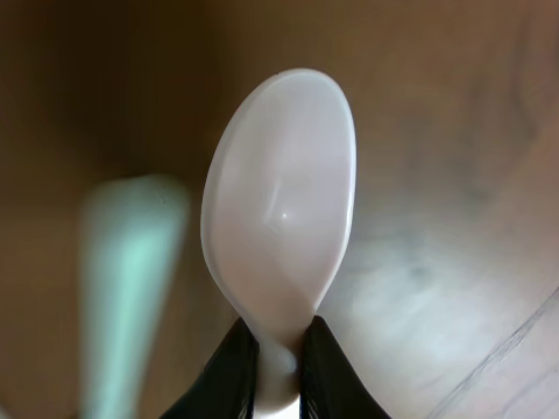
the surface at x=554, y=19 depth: 12 cm
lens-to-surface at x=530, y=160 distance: 14 cm
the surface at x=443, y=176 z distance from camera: 14 cm
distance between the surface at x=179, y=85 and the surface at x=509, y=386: 18 cm
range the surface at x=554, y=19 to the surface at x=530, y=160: 5 cm
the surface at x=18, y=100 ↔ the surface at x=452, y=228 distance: 16 cm
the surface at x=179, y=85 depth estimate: 13 cm
